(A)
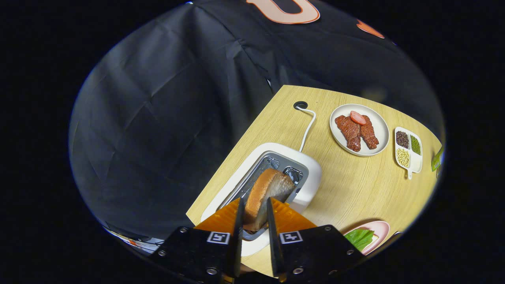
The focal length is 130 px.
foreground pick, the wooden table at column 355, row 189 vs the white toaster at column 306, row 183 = white toaster
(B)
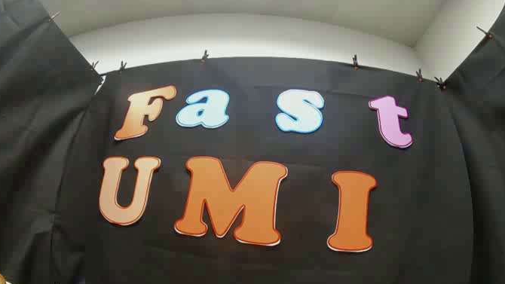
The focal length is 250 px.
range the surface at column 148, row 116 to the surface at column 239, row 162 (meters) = 0.590
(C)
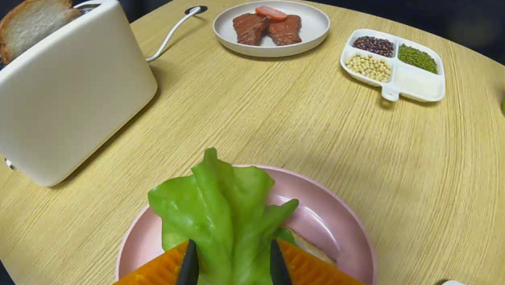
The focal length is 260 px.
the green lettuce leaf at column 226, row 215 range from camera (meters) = 0.147
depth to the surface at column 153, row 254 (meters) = 0.194
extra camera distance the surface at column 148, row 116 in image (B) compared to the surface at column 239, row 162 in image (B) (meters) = 0.246
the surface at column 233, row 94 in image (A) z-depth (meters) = 0.775
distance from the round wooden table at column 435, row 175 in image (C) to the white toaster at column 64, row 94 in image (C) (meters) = 0.398
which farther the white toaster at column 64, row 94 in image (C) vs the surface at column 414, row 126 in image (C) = surface at column 414, row 126 in image (C)
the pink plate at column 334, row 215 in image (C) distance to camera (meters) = 0.201
